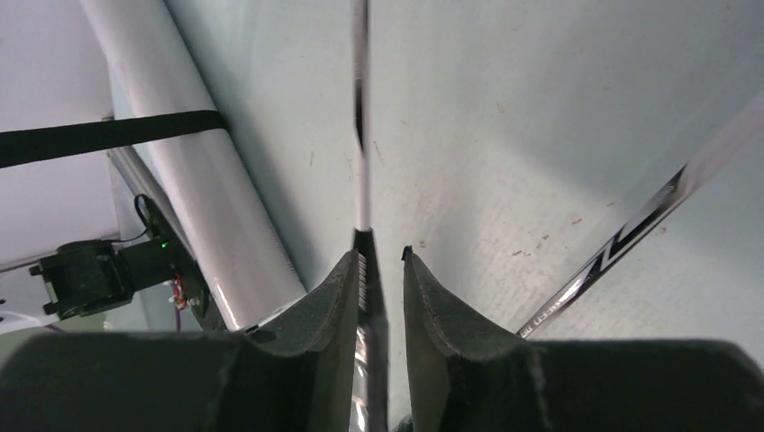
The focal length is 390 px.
> Is the horizontal gap from the long white tube @ <248, 270> to the left edge bigger than half the image width?
A. yes
B. no
B.
> Should a rope on the long white tube @ <248, 270> be pulled leftwards to centre it in the frame?
A. yes
B. no
B.
> If you index the photo as a matrix with rows counted from the top, does the long white tube @ <248, 270> sit in a later row than the black strap @ <49, 143>?
A. no
B. yes
B.
